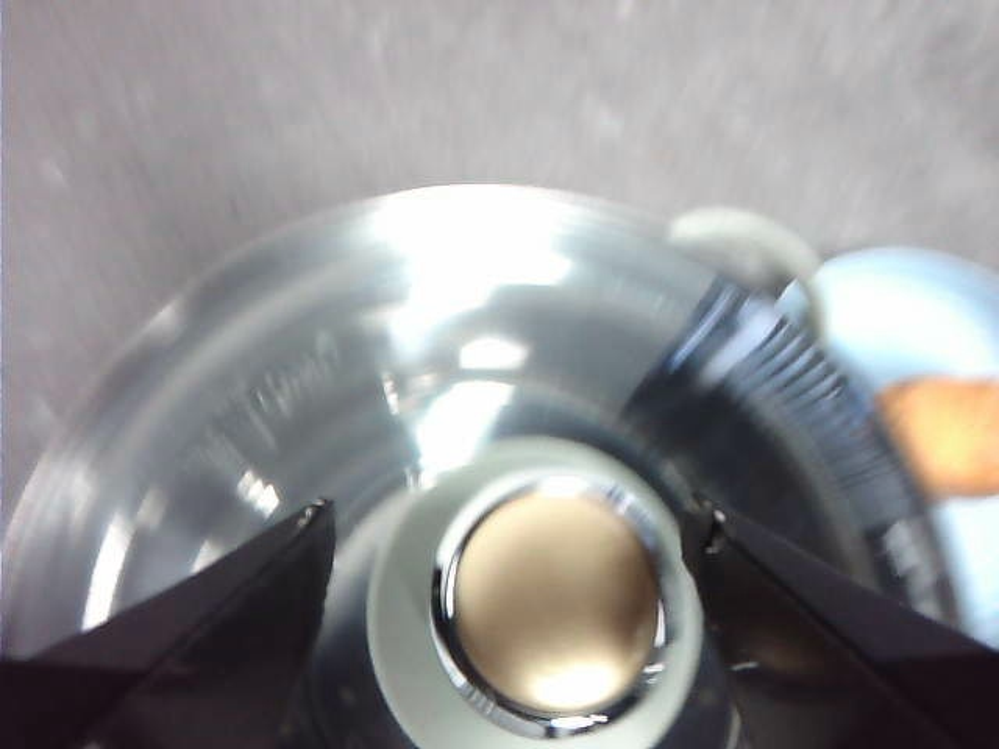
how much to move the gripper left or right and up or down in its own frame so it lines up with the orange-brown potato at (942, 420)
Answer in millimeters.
right: 184 / down: 53
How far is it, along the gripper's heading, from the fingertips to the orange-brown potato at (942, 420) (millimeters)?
164
